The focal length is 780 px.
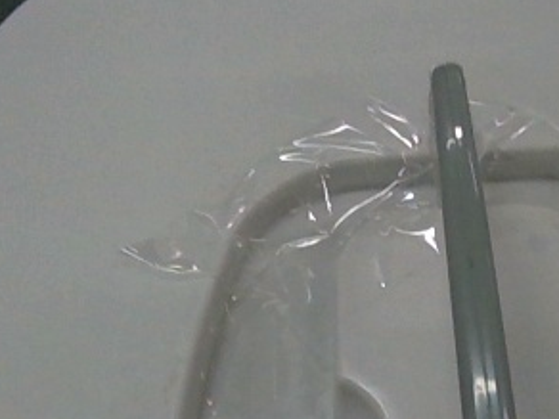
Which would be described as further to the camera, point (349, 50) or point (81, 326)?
point (349, 50)

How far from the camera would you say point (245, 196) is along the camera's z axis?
0.157 metres

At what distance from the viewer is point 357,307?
13.3 centimetres

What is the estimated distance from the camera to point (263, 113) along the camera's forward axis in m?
0.173

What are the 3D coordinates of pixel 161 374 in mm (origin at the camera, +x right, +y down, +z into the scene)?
(-20, 28, 133)

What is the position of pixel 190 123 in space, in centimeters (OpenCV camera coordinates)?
(-1.9, -1.8, 17.3)

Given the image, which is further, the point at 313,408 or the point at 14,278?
the point at 14,278

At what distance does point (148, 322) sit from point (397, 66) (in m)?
0.083

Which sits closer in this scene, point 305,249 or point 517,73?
point 305,249

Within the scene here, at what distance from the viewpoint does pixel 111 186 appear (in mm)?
163

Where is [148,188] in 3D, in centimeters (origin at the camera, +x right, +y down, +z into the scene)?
(-2.6, -0.4, 16.2)

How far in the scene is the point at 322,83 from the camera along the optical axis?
0.177 m

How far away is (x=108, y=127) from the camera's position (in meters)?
0.176

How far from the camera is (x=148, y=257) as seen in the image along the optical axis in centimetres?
14.9

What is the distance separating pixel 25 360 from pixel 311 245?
0.054 m

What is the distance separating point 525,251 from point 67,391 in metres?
0.085

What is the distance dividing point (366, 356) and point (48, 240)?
0.223ft

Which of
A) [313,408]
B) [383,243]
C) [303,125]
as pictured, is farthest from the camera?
[303,125]

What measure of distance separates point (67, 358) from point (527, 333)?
81 millimetres

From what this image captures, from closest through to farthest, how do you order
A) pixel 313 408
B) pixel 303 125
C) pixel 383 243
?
1. pixel 313 408
2. pixel 383 243
3. pixel 303 125

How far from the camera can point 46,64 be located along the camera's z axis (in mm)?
195

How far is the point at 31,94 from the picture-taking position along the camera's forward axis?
0.617ft
